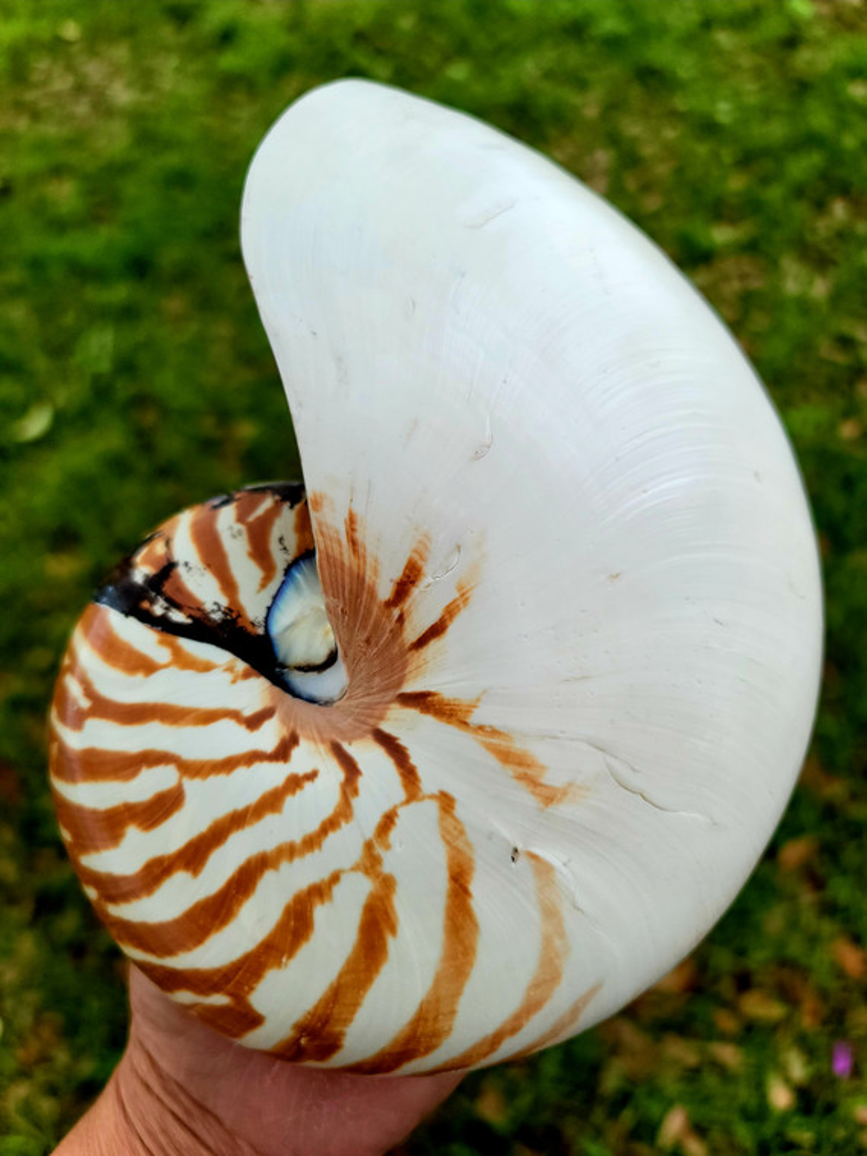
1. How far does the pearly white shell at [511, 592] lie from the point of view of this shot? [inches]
~8.7 in.
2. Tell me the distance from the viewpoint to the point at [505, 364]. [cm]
~22.5 cm.
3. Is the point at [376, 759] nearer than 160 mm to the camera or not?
No.
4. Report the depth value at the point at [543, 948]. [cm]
~22.6 cm.
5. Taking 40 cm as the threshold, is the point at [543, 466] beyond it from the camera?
No.
